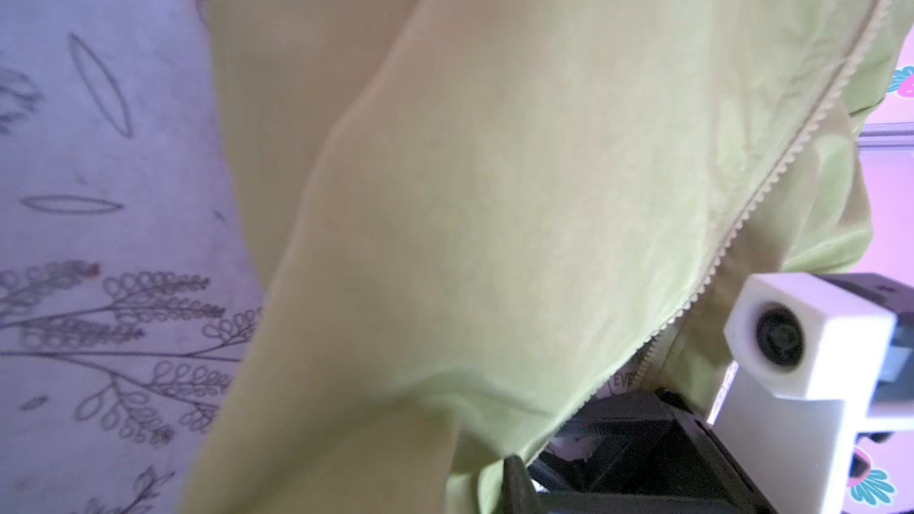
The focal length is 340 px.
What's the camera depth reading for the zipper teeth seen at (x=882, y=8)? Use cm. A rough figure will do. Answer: 9 centimeters.
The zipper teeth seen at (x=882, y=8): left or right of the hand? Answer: Right.
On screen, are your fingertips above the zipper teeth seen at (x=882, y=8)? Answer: No.
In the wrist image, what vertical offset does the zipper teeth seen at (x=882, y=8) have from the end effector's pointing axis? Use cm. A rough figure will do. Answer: Up: 11 centimeters.
